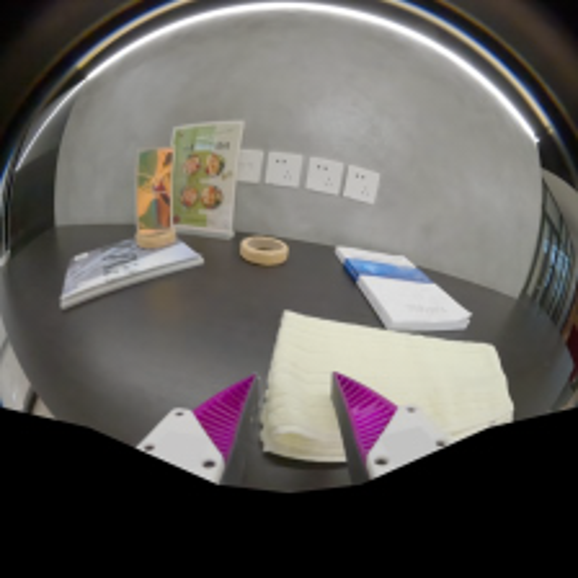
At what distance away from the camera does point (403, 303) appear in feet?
1.158

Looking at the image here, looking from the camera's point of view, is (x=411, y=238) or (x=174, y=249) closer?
(x=174, y=249)

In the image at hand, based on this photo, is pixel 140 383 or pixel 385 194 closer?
pixel 140 383

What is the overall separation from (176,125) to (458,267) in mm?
990

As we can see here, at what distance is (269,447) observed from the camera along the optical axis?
0.467 ft

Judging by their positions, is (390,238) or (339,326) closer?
(339,326)

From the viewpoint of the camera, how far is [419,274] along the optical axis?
19.12 inches

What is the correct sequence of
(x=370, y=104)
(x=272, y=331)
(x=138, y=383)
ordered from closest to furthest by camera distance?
1. (x=138, y=383)
2. (x=272, y=331)
3. (x=370, y=104)

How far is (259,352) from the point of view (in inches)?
9.78

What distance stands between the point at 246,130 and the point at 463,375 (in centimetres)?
67.7

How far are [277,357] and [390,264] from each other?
401mm

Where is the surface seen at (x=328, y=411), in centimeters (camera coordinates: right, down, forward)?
(3.5, 10.9, 17.7)

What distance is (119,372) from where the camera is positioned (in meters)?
0.176

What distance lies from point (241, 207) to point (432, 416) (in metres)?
0.603

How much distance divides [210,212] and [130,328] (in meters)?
0.386

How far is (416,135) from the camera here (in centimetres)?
43.3

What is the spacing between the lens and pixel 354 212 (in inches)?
22.05

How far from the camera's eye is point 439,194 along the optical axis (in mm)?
506

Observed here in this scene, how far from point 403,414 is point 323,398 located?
0.367ft

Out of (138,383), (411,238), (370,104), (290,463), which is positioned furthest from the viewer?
(411,238)

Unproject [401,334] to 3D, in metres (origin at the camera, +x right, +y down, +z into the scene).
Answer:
(0.163, 0.067, 0.296)

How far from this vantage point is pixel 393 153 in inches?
18.55

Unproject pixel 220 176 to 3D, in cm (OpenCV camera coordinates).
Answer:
(-16.7, -27.2, 48.5)
